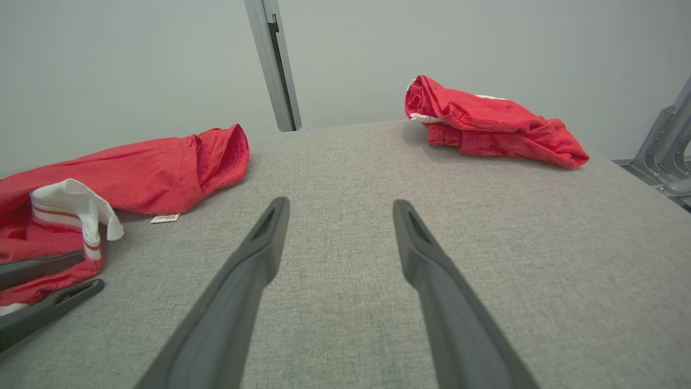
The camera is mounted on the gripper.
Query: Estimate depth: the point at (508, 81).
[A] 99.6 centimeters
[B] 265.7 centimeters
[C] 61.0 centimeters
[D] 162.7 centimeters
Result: C
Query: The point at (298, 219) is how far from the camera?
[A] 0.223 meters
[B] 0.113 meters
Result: A
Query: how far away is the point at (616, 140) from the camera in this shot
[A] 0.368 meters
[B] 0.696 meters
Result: B
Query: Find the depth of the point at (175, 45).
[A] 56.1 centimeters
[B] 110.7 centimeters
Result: A
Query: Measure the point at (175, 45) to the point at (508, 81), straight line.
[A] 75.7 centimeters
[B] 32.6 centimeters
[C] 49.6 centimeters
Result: A
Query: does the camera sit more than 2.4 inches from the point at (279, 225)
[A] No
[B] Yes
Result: B
